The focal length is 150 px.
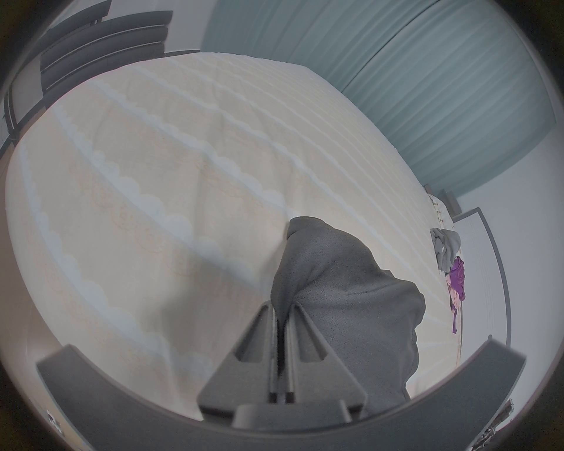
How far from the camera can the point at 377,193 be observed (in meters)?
0.305

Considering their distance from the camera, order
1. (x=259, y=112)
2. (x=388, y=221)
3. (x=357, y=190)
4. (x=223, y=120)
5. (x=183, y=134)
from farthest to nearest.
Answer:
(x=388, y=221) > (x=357, y=190) > (x=259, y=112) > (x=223, y=120) > (x=183, y=134)

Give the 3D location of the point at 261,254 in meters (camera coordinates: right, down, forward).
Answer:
(-0.017, 0.024, 0.125)

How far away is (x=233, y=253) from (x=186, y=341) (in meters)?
0.071

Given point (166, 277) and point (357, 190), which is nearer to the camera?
point (166, 277)

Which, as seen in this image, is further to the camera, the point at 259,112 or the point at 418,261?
the point at 418,261

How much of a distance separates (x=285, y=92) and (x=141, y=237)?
419 mm

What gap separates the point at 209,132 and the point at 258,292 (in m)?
0.171

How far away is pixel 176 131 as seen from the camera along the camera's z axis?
0.408 feet

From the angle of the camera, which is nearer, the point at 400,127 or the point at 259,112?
the point at 259,112

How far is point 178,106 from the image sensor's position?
13.7 centimetres

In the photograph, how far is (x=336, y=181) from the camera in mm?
229

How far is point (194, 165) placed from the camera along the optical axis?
4.80 inches

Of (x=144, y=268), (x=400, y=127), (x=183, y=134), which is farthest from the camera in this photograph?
(x=400, y=127)

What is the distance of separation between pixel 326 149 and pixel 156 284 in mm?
305

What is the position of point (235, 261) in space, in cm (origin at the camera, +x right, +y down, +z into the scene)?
(-3.5, 2.7, 11.2)

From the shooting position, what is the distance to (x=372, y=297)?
157 mm

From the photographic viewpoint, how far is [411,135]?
39.62 inches

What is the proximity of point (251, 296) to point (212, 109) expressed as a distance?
0.226 metres

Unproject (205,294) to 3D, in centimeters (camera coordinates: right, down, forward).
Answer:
(-5.2, 4.7, 9.2)

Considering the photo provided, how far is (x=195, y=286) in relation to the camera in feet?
0.298

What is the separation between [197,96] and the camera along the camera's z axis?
158 millimetres

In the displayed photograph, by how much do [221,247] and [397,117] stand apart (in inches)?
66.02
